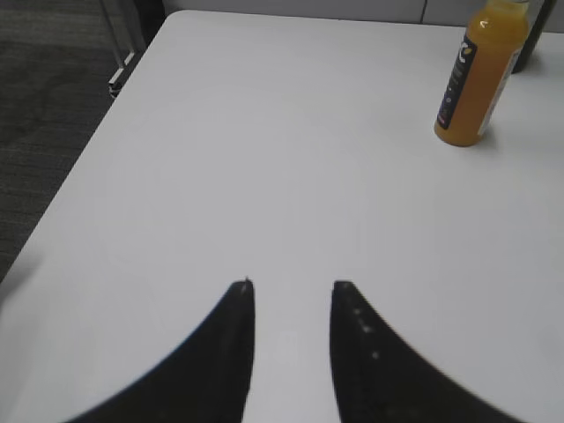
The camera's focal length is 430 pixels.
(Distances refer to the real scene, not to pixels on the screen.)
| Distance (the spot at <49, 179>, the spot at <394, 175>) | 1088 millimeters |
| camera-to-spot at <506, 295> distance | 322 millimeters |
| the spot at <50, 59> distance to camera | 1576 millimeters |
| the spot at <394, 175> range from camera | 404 millimeters |
| lens-to-spot at <49, 179> distance | 1196 millimeters |
| farther from viewpoint the spot at <345, 389> vs the spot at <61, 170> | the spot at <61, 170> |
